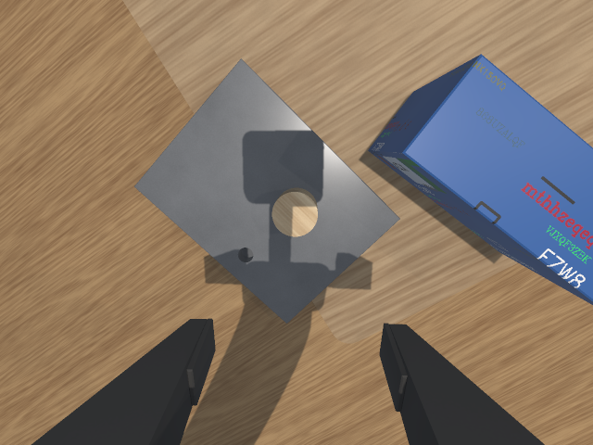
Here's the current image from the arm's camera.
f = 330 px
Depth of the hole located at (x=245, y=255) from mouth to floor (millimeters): 12 mm
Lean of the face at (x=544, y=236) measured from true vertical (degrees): 90 deg
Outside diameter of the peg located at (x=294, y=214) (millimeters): 29 mm
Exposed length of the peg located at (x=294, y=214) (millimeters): 21 mm
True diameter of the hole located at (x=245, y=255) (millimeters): 11 mm
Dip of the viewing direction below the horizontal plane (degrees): 77 deg
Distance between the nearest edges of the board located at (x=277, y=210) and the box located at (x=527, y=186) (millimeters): 17 mm
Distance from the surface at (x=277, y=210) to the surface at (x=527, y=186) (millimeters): 128 mm
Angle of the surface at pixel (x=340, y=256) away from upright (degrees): 90 deg
